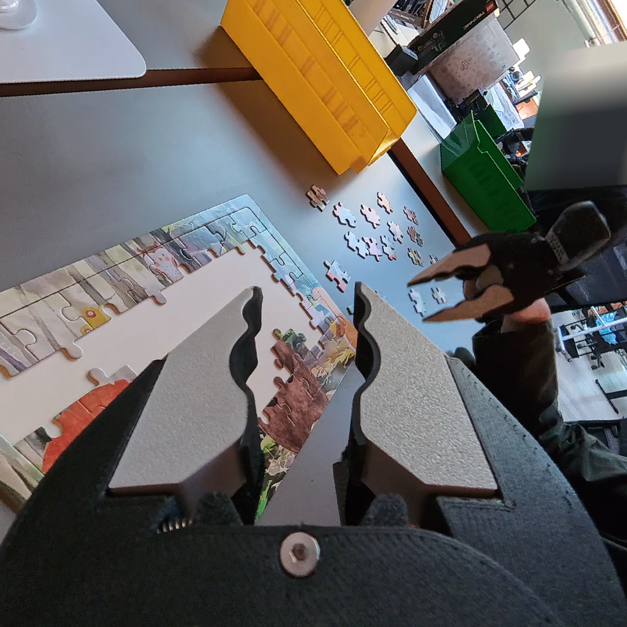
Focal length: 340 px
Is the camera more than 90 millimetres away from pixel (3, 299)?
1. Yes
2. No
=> 1
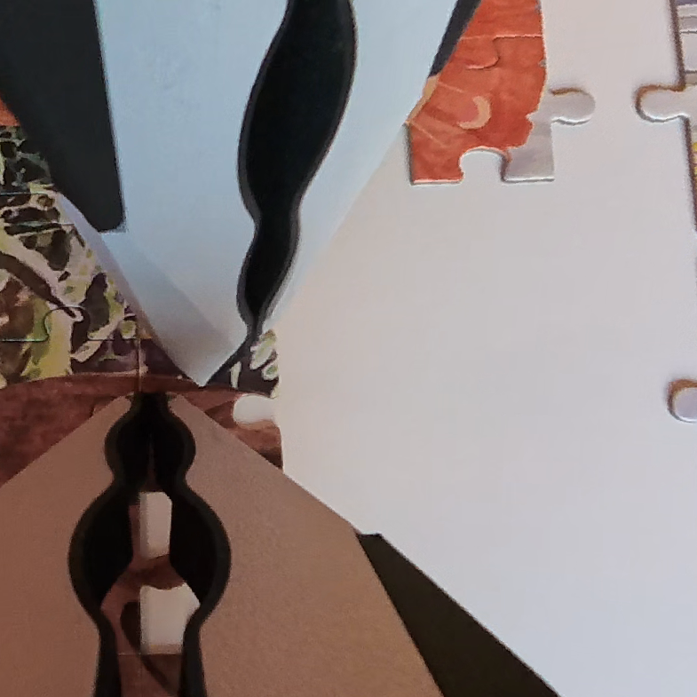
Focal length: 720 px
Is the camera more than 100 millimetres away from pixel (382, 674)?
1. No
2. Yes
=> 1
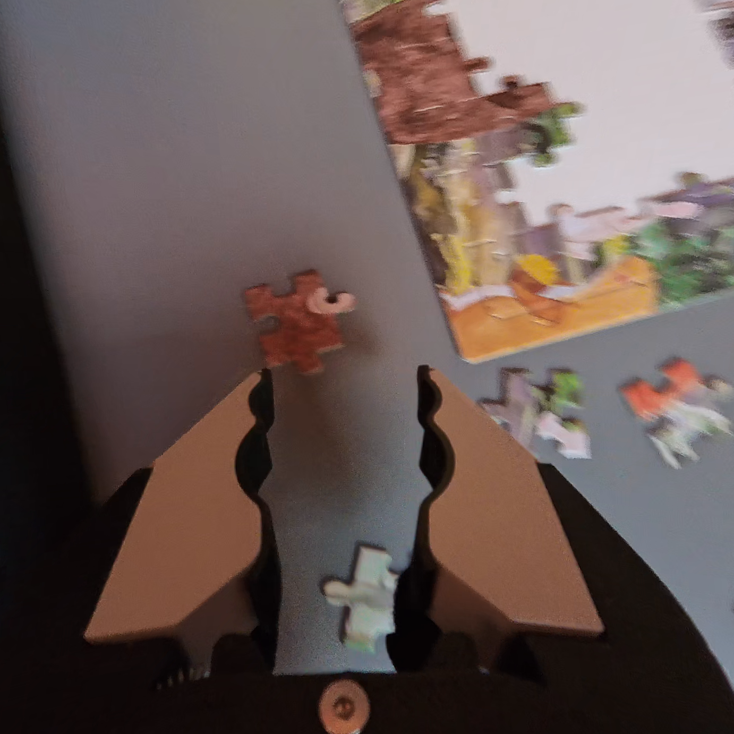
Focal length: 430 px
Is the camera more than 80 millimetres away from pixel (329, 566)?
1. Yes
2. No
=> 1
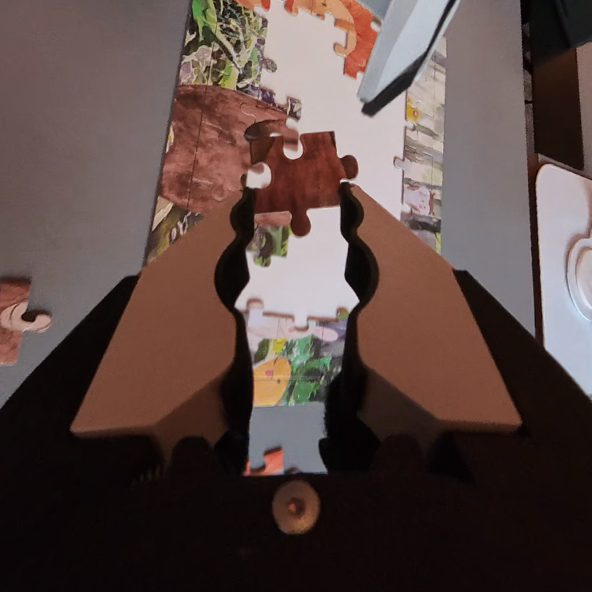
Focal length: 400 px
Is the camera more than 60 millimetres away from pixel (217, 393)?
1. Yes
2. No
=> 1
